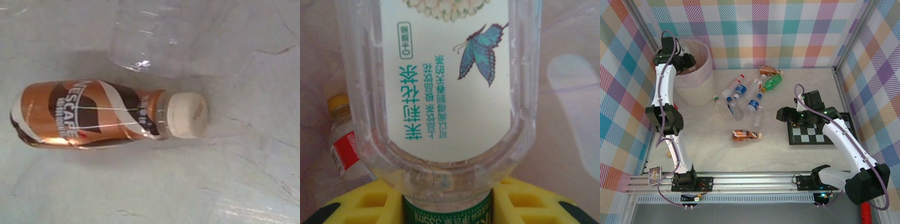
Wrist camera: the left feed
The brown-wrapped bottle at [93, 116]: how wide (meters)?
approximately 0.046 m

